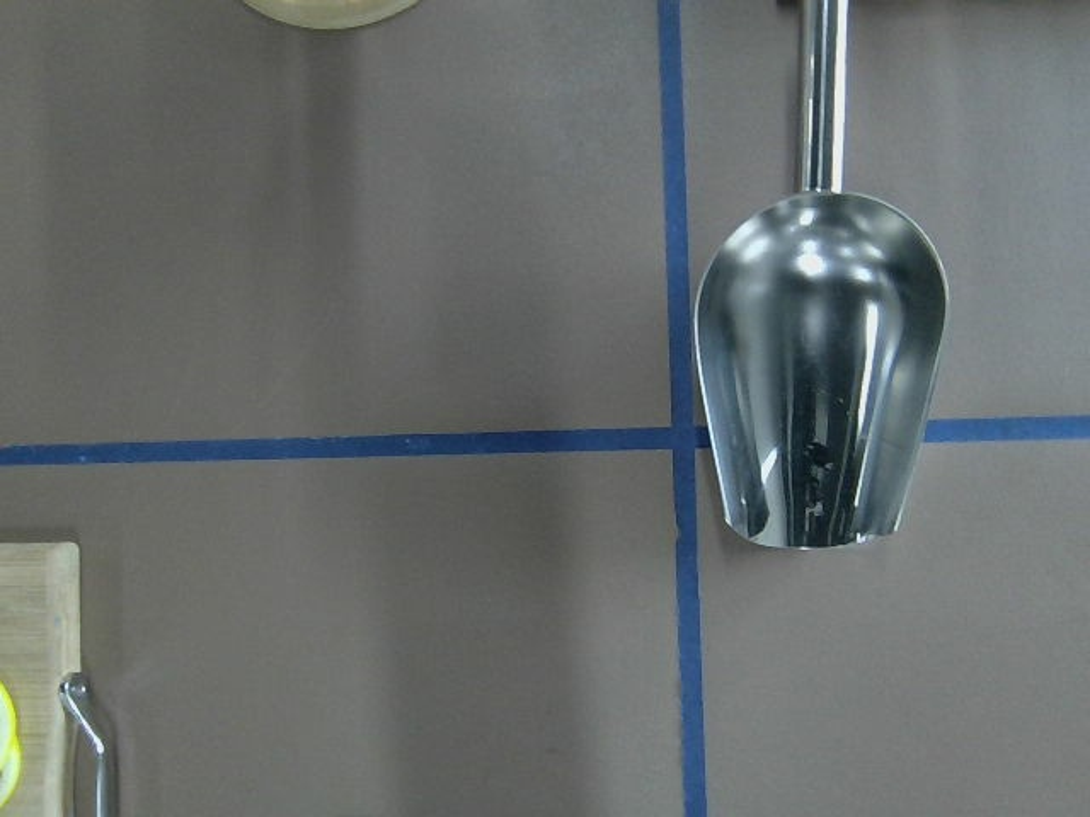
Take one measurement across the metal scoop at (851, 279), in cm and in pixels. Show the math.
Physical size ≈ 9.6 cm
Endpoints: (716, 257), (946, 296)
Size in the image = √((946 − 716)² + (296 − 257)²) = 233 px
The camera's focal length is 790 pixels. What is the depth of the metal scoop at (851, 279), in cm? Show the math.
Distance = focal length × physical size / size in the image = 790 × 9.6 / 233 = 32.5 cm
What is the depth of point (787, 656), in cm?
34.5
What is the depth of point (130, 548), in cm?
37.4
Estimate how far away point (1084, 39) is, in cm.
33.9
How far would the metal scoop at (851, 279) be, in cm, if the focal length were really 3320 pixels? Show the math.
Distance = focal length × physical size / size in the image = 3320 × 9.6 / 233 = 136.8 cm
